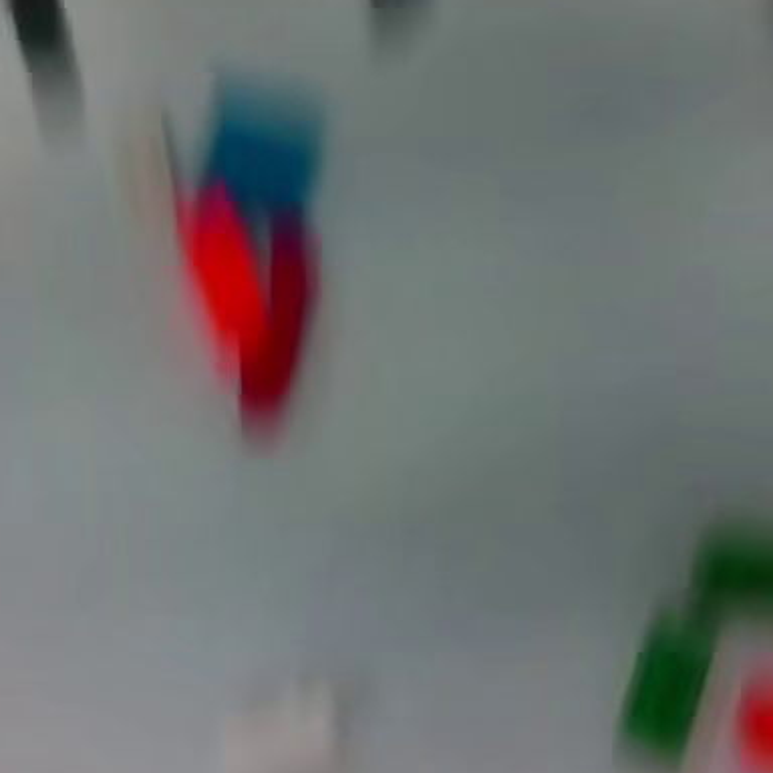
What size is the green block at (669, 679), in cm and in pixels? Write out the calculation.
Actual size ≈ 3.8 cm
Edge pixels: (646, 749), (690, 617)
Size in pixels = √((690 - 646)² + (749 - 617)²) = 139 px
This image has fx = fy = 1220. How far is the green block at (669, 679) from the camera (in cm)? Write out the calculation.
Distance from the camera = focal length · actual size / size in pixels = 1220 · 3.8 / 139 = 33.4 cm
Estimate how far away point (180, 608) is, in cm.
34.7
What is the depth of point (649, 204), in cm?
38.8
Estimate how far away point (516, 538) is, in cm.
35.3
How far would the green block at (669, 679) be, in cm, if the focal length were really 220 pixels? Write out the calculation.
Distance from the camera = focal length · actual size / size in pixels = 220 · 3.8 / 139 = 6.0 cm
